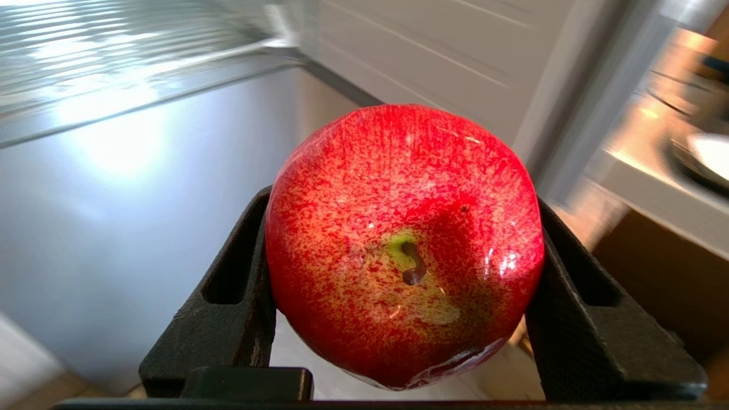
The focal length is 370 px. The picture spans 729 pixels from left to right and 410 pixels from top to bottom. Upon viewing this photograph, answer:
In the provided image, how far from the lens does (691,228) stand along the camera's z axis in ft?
1.25

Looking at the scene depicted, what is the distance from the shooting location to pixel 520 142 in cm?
36.3

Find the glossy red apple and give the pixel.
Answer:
(404,244)

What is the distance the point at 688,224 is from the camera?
1.246 ft

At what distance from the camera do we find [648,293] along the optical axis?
110.9cm

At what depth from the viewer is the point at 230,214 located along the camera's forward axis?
847 millimetres

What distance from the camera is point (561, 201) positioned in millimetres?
389

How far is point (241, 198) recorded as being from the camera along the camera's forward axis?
843 mm
